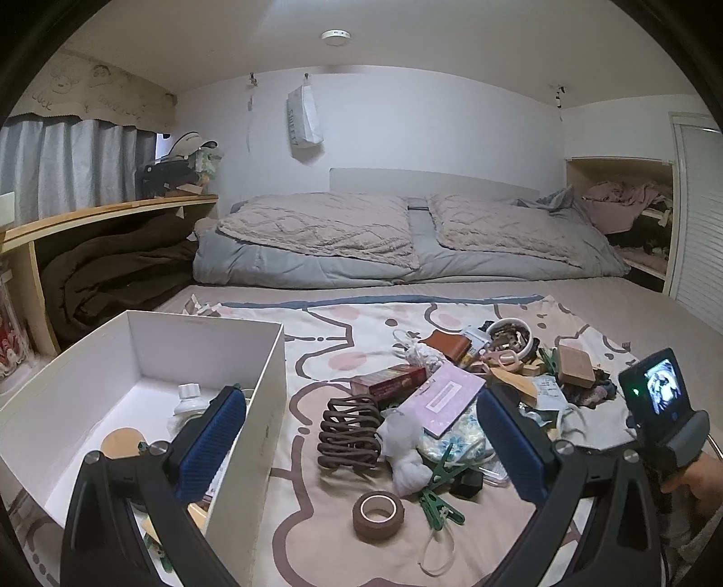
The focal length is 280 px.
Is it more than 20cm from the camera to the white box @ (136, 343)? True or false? true
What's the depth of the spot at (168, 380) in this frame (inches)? It's 13.7in away.
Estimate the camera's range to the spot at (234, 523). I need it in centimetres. Approximately 12.8cm.
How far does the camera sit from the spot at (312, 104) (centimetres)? 95.9cm, roughly.
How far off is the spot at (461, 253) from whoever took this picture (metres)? I'd estimate 0.924m.
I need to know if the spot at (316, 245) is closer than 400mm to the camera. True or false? false
